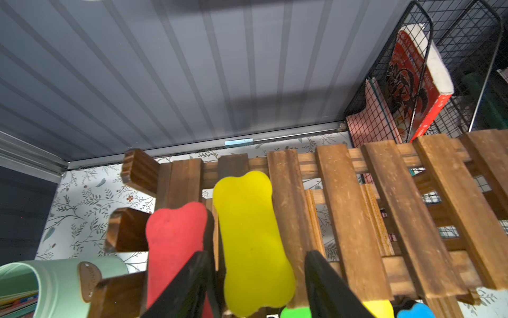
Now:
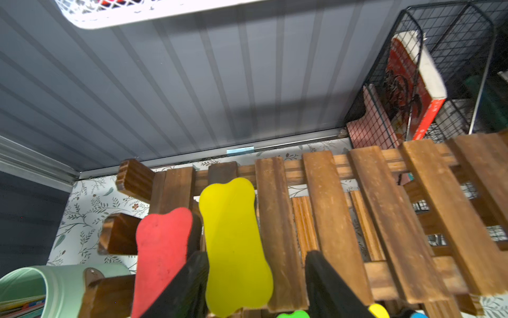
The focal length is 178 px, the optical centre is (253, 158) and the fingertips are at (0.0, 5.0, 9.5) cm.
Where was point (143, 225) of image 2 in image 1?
[154, 221]
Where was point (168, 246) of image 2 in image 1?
[182, 243]
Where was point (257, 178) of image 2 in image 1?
[270, 171]
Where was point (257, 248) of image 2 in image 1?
[276, 243]
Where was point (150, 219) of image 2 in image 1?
[160, 214]
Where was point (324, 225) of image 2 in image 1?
[341, 220]
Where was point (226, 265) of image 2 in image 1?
[244, 263]
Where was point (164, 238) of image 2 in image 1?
[177, 234]
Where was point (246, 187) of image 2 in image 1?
[262, 181]
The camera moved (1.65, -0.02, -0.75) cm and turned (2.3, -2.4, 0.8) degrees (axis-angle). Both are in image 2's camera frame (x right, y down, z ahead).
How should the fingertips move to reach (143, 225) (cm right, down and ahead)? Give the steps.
Same point in image 1: (154, 221)
Lens distortion: small
Without the rotation = (154, 221) rotated by (-2.3, 2.4, -0.8) degrees = (163, 229)
Parallax in x = 163 − 143 = 20 px
Pixels from centre = 163 − 253 = -90 px
Depth = (focal length × move right − pixels from centre × move ahead) ÷ parallax = (178 × 1.65 − (-90) × (-0.75)) ÷ 20 = (293.7 − 67.5) ÷ 20 = 226.2 ÷ 20 = 11.3 cm
Right of the camera ≈ -7.0 cm
Down from the camera ≈ 4.0 cm
Offset = (right, down, depth) − fingertips = (-7.0, 4.0, 11.3) − (0.0, 5.0, 9.5) = (-7.0, -1.0, 1.8) cm
Is that point where the fingertips would close? no
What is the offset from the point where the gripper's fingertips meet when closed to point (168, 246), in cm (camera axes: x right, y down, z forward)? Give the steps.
Same point in image 1: (182, 243)
Lens distortion: small
Without the rotation = (182, 243) rotated by (-2.3, 2.4, -0.8) degrees = (190, 251)
Parallax in x = 190 − 168 = 22 px
Pixels from centre = 190 − 253 = -63 px
Depth = (focal length × move right − pixels from centre × move ahead) ÷ parallax = (178 × 1.65 − (-63) × (-0.75)) ÷ 22 = (293.7 − 47.25) ÷ 22 = 246.45 ÷ 22 = 11.2 cm
Right of the camera ≈ -5.4 cm
Down from the camera ≈ 5.2 cm
Offset = (right, down, depth) − fingertips = (-5.4, 5.2, 11.2) − (0.0, 5.0, 9.5) = (-5.4, 0.2, 1.7) cm
Is that point where the fingertips would close? no
